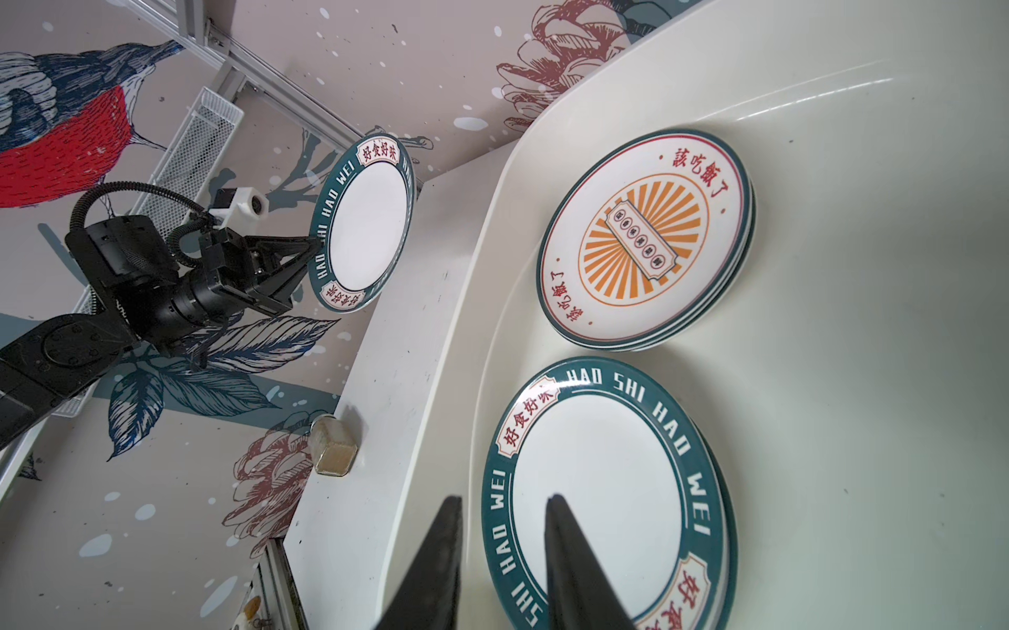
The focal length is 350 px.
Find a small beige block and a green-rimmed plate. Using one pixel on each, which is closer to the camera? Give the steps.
Small beige block: pixel (331, 442), depth ≈ 53.2 cm
Green-rimmed plate: pixel (597, 438), depth ≈ 26.2 cm
Compare the depths: 26.2 < 53.2
Answer: green-rimmed plate
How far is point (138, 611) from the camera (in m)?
0.572
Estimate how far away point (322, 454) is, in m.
0.522
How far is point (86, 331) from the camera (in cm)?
32.9
